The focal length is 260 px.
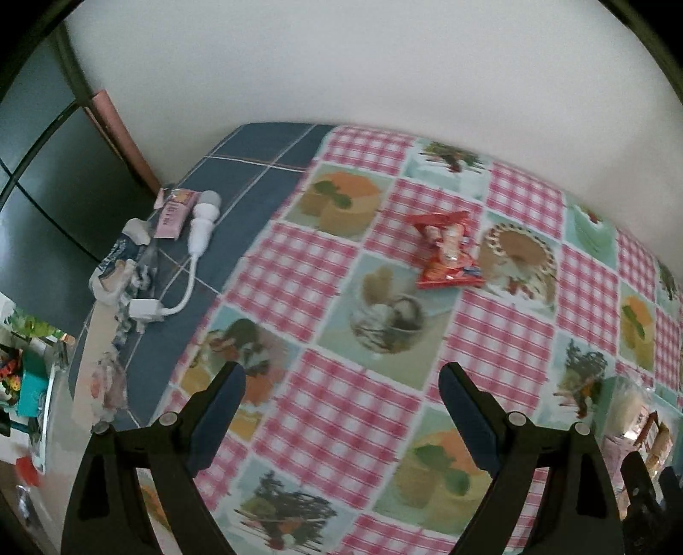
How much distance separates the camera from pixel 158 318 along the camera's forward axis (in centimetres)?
28.6

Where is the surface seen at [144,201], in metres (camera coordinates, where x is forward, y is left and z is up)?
(1.015, 1.004, 0.473)

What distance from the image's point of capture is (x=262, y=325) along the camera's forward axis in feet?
0.896

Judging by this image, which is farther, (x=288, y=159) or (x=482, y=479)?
(x=288, y=159)

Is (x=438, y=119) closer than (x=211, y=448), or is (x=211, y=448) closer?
(x=211, y=448)

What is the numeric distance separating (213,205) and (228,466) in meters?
0.341

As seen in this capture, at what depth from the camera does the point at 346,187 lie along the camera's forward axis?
0.339 metres

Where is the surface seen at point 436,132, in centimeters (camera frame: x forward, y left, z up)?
(35.0, -15.8, 26.3)

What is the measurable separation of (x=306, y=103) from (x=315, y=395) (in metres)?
0.507

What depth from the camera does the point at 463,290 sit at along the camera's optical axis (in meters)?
0.257

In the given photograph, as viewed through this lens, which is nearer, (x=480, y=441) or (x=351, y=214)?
(x=480, y=441)

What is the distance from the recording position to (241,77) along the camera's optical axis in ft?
1.322

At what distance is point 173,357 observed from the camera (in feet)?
0.887

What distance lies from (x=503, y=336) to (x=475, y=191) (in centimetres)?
19.2

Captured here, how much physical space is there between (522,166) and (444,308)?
11.32 inches

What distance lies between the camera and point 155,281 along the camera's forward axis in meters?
0.328

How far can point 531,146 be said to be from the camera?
27.0 cm

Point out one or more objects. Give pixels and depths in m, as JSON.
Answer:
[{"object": "counter", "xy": [342, 384], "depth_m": 0.235}, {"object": "red snack packet", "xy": [448, 252], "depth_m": 0.236}]
